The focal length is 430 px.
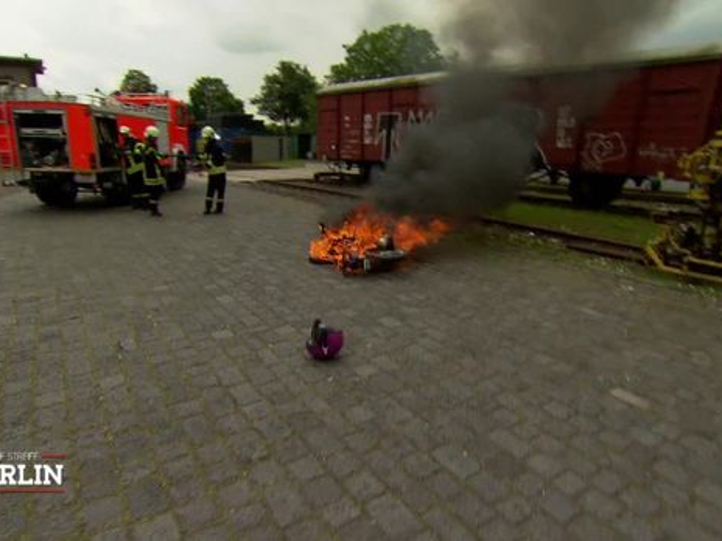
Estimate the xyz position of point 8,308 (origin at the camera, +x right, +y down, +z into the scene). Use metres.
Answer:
(-3.40, 0.37, 4.07)

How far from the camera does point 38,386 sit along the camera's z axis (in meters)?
2.81

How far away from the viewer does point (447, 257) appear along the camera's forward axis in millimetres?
6457

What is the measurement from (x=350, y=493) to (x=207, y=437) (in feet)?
2.93

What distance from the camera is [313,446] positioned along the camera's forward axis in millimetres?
2385

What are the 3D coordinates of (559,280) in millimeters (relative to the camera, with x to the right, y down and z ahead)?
(2503, 128, 5524)

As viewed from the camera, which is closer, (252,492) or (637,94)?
(252,492)

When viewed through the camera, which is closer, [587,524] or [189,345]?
[587,524]

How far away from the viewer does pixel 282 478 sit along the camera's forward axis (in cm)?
214

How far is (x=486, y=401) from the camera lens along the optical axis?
2.87 m

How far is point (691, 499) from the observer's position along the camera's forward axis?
213 centimetres

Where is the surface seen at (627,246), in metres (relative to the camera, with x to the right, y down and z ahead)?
(4.19, -0.38, 6.90)

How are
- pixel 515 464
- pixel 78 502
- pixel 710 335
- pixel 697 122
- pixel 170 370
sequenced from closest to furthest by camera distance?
pixel 78 502 → pixel 515 464 → pixel 170 370 → pixel 710 335 → pixel 697 122

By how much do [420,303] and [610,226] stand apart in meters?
6.38

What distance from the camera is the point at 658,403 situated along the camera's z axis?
293 cm

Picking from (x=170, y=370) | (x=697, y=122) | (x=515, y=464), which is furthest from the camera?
(x=697, y=122)

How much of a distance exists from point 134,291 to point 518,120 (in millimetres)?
7472

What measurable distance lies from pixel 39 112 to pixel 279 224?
5706 mm

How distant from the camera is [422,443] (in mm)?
2447

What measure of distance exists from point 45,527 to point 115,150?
1037cm

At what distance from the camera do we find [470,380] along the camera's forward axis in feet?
10.3

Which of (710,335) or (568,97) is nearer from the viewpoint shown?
(710,335)

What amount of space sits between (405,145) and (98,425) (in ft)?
21.1
